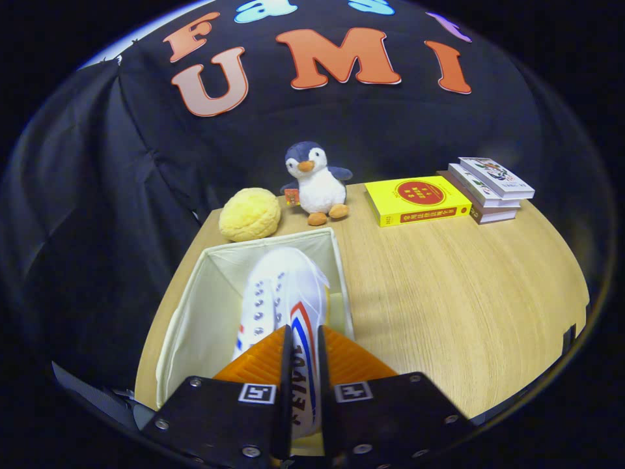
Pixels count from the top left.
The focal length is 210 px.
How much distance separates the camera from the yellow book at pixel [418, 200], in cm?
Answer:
49.7 centimetres, roughly.
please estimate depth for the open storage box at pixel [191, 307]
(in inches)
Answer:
The depth is 8.6 inches.
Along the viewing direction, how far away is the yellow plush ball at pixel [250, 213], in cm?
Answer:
Close to 48.7 centimetres.
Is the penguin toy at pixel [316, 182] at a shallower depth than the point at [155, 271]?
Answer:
yep
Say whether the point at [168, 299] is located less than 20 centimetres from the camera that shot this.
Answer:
nope
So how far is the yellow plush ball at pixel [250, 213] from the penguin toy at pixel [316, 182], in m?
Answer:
I'd say 0.182 metres.
